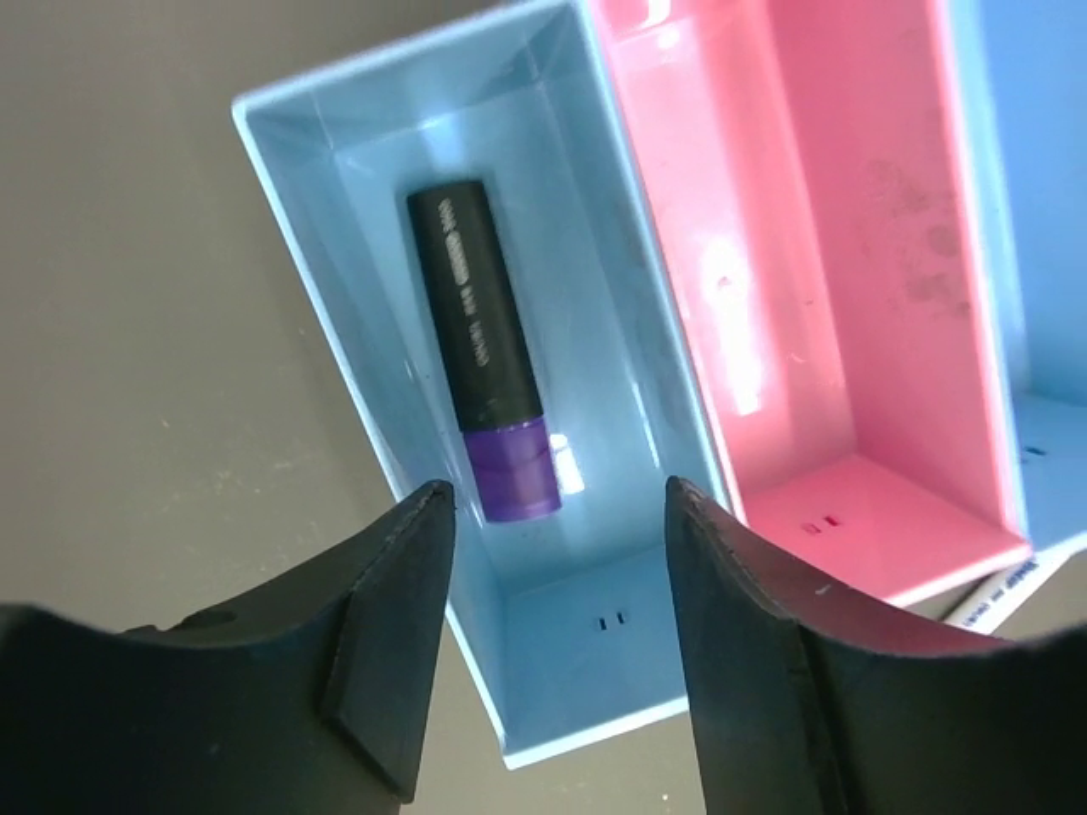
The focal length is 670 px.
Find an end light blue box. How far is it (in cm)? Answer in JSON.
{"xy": [496, 97], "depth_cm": 19.6}
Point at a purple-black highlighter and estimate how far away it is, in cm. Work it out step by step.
Location: (466, 279)
Edge pixels: (443, 184), (524, 519)
Apparent span = sqrt((524 - 443)^2 + (519 - 184)^2) = 345 px
Real span ≈ 10.4 cm
Distance = focal length * real span / apparent span = 670 * 10.4 / 345 = 20.2 cm
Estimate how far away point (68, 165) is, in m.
0.188
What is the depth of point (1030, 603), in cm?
27.5
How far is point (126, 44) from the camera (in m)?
0.183
